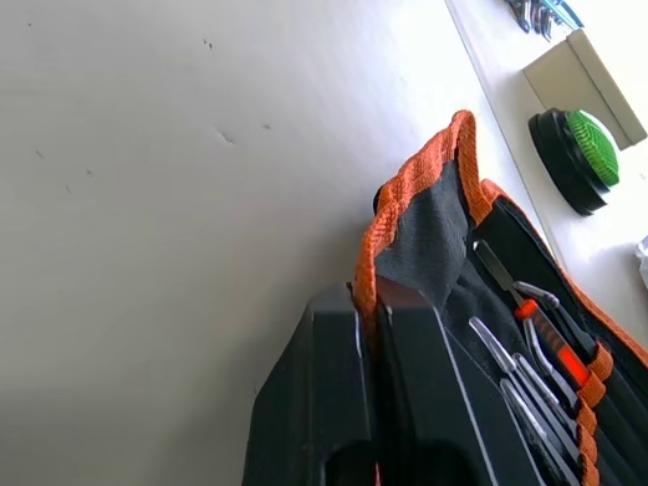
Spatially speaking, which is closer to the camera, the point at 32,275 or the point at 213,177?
the point at 32,275

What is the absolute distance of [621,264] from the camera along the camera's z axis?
1.271 ft

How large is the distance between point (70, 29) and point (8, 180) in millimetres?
46

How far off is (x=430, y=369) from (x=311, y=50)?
15.0 centimetres

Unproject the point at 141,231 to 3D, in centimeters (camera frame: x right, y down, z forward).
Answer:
(-3.8, -0.2, 10.1)

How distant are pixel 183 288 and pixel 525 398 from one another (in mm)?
123

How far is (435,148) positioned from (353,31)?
0.085m

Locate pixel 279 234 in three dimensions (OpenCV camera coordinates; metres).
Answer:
(-0.012, -0.002, 0.128)

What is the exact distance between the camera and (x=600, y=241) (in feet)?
1.233

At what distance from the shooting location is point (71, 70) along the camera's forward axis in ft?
0.354

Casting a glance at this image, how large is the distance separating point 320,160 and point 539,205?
20.9 cm

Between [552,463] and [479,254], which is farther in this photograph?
[479,254]

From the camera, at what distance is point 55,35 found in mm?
109

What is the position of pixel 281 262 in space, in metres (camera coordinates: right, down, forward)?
(-0.011, 0.005, 0.123)

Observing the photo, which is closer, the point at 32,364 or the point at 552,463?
the point at 32,364

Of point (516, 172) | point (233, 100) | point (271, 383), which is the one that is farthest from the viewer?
point (516, 172)

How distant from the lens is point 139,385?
8.6cm

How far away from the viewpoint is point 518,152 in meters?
0.330

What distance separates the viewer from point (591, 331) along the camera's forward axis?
22.4 centimetres

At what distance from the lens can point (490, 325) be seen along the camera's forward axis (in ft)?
0.584

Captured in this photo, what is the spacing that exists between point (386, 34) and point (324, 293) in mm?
194

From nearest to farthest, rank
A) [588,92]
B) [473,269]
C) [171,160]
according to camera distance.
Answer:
1. [171,160]
2. [473,269]
3. [588,92]

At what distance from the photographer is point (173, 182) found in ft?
0.370
